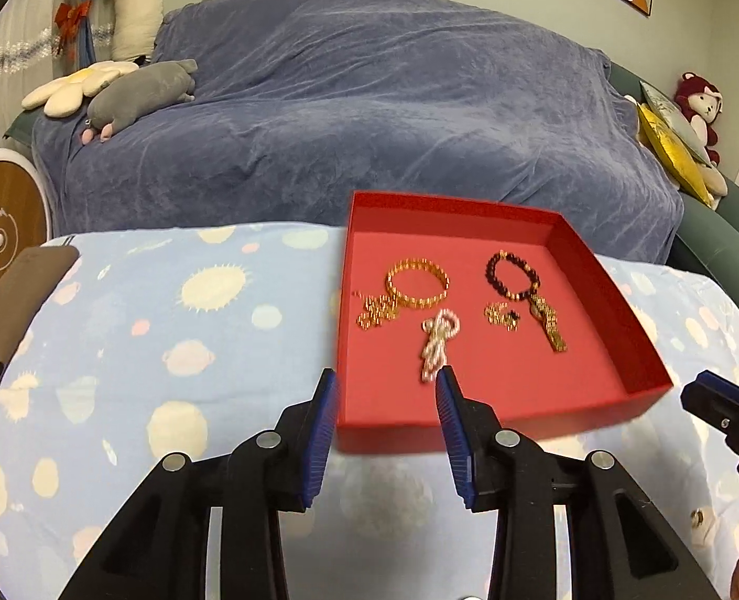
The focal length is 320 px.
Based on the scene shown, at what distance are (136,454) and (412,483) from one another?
17.9cm

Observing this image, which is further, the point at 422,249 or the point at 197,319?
the point at 422,249

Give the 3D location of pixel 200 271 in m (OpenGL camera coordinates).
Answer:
(-0.164, 0.027, -0.285)

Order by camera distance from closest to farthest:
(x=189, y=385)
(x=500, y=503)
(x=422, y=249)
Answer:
(x=500, y=503)
(x=189, y=385)
(x=422, y=249)

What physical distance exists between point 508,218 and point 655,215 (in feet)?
3.011

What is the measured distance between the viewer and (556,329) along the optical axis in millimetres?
255

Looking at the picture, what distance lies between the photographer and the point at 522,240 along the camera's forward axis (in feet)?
1.149

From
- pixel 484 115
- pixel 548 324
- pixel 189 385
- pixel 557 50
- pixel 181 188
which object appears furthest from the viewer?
pixel 557 50

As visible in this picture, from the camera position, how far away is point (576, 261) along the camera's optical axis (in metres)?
0.296

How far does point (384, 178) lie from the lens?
71.5 centimetres

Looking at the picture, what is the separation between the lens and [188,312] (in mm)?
248

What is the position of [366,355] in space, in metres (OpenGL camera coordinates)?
(-0.003, -0.041, -0.235)

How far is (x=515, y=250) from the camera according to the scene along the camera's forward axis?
13.55 inches

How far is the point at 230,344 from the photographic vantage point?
230mm

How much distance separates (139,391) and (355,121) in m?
0.720

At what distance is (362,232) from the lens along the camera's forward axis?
0.347 meters

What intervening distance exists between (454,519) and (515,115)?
1135 millimetres

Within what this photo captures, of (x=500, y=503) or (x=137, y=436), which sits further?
(x=137, y=436)

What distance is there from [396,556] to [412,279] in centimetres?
22.9

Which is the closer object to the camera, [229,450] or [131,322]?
[229,450]

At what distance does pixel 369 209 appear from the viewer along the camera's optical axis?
0.329 m

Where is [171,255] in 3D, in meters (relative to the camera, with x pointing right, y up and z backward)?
(-0.210, 0.046, -0.296)

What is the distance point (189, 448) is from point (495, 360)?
0.228m
